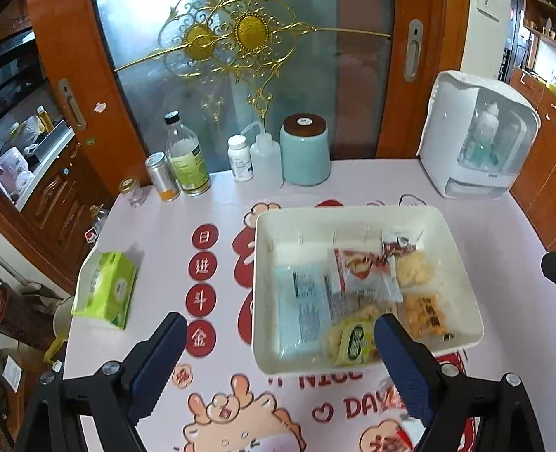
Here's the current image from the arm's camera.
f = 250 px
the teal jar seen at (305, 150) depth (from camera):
19in.
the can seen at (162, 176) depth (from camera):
20in.
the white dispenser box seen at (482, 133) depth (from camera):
15in.
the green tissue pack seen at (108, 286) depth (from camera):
14in.
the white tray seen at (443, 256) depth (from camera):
14in.
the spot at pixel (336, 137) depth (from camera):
24in.
